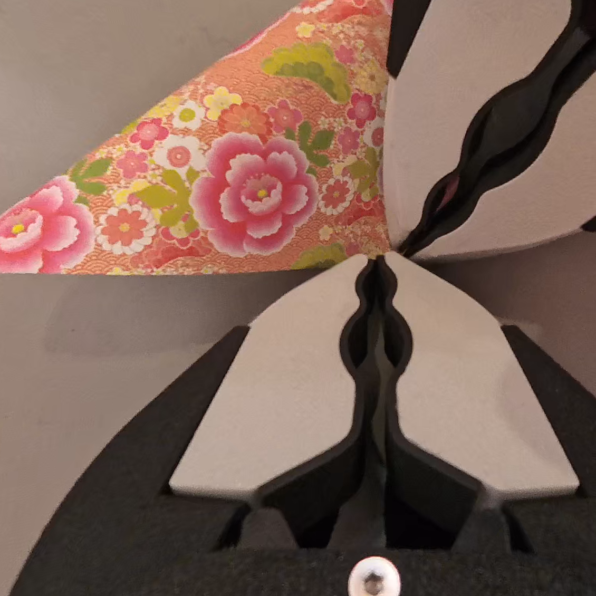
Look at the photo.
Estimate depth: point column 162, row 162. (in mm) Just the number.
115

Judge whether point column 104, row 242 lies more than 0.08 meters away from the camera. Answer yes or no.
yes

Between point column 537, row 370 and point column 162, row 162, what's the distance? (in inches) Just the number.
4.0

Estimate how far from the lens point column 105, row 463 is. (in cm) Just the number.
7.4

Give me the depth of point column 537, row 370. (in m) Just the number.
0.076

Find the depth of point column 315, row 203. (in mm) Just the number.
126

